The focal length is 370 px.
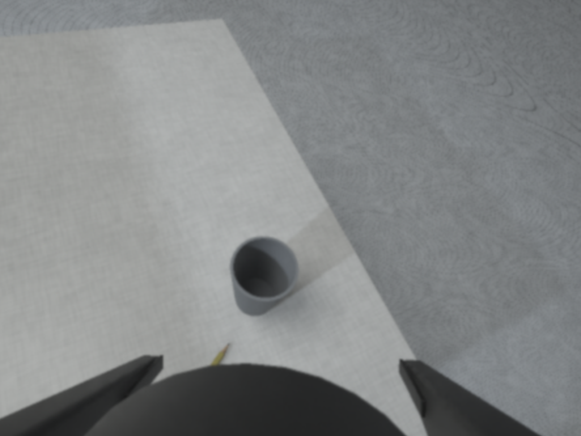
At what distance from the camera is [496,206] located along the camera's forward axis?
144.9 cm

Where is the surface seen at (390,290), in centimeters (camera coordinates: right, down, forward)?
(32.1, 23.0, 117.9)

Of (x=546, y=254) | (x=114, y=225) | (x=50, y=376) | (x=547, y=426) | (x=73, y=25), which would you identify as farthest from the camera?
(x=73, y=25)

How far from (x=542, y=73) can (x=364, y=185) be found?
1.475 m

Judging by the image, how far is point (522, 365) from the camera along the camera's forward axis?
1.136m

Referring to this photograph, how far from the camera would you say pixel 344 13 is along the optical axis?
76.39 inches

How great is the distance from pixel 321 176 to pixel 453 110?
2.673ft

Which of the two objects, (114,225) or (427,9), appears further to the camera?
(427,9)

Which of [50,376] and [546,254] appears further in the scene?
[546,254]

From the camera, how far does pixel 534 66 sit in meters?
2.047

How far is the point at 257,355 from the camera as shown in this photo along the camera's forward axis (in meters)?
0.423

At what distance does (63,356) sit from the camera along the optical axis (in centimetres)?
38.7

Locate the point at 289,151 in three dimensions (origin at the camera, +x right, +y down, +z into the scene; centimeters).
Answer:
(-0.1, -10.6, 58.3)

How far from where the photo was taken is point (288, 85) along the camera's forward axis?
156.9 centimetres

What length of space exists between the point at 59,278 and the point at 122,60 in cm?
38.0

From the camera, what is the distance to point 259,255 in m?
0.420

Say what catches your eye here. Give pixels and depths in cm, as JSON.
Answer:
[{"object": "cup", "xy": [262, 274], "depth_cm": 45.4}]

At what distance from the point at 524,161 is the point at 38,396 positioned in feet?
6.040
